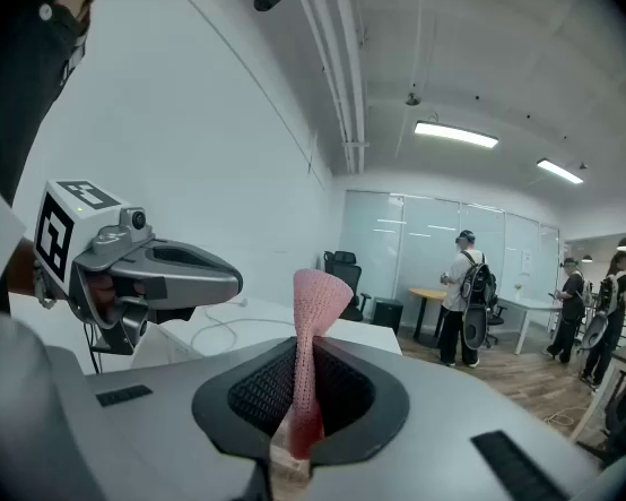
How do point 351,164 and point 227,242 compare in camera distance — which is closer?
point 227,242

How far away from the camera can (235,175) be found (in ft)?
2.968

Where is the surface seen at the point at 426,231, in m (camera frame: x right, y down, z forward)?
(2.101, -0.362, 2.826)

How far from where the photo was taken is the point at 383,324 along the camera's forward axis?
249.9 centimetres

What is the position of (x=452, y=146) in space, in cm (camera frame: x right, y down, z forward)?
(274.9, -206.1, 252.2)

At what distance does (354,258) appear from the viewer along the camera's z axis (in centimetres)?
248.3

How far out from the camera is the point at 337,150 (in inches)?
127.13

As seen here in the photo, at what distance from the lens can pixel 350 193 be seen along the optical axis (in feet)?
10.468

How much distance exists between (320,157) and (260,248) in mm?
1862

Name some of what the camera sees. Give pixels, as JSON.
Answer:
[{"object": "narrow twist", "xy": [316, 301]}]

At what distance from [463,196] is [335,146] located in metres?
2.749

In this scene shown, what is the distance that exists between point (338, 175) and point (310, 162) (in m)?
1.368

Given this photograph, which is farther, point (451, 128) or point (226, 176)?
point (451, 128)

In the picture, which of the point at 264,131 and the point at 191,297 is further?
the point at 264,131

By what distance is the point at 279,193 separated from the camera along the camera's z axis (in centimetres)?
142.3

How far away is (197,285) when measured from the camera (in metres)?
0.119

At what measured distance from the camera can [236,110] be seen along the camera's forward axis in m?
0.792

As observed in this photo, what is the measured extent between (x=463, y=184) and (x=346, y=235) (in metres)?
2.619
